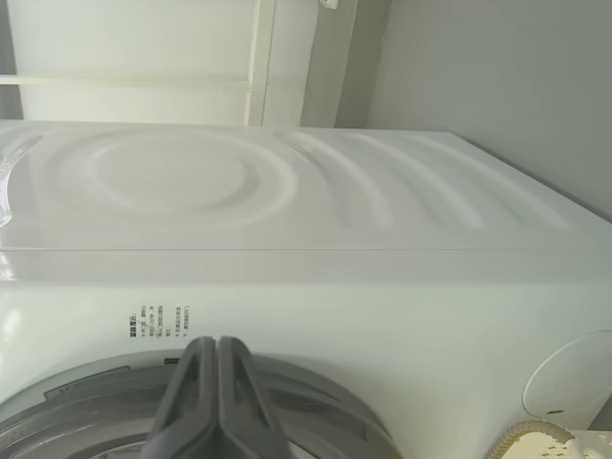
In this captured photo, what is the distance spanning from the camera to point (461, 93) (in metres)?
0.879

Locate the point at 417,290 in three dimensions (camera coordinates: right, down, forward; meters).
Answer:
(0.086, 0.049, 0.415)

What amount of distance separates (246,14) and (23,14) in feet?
1.685

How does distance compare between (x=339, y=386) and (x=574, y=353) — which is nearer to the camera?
(x=339, y=386)

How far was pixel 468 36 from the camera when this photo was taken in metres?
0.873

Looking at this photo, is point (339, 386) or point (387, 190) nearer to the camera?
point (339, 386)

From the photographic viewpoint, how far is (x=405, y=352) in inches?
17.44

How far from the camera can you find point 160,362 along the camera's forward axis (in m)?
0.372

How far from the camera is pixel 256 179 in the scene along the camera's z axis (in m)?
0.580

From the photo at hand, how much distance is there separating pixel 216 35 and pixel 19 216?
94.2cm

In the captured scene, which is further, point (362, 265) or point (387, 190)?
point (387, 190)

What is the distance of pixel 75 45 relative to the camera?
1.158 metres

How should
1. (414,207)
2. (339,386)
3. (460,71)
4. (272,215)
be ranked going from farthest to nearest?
(460,71)
(414,207)
(272,215)
(339,386)

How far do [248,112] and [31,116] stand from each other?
0.547 m

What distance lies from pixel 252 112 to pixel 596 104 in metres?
0.812

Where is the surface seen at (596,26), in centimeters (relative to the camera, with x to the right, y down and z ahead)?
(31.2, -21.9, 64.6)

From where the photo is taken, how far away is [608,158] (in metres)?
0.618

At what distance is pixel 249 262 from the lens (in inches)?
15.69

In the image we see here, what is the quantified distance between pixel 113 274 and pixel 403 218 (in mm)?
296

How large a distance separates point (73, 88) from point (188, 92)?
0.929 feet

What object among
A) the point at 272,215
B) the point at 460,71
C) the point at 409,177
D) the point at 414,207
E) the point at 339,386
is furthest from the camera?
the point at 460,71

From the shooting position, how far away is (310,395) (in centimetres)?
38.6

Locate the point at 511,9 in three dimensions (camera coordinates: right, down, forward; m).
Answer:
(0.269, -0.294, 0.786)
